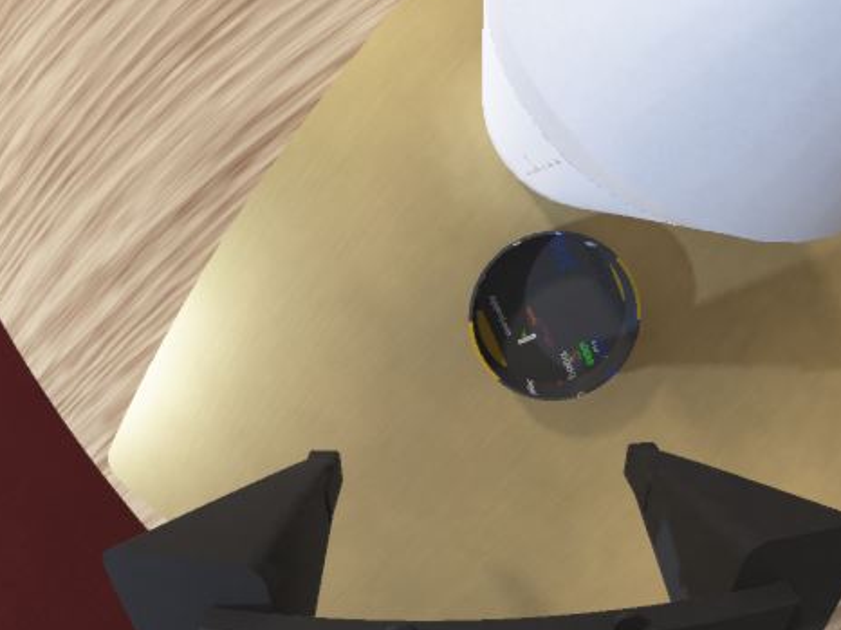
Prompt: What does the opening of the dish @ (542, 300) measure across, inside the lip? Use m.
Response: 0.05

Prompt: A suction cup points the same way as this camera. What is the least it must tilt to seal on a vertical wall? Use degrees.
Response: 76

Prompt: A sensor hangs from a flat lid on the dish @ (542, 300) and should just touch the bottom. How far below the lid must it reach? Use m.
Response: 0.01

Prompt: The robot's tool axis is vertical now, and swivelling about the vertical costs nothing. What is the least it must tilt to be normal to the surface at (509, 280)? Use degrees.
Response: 0

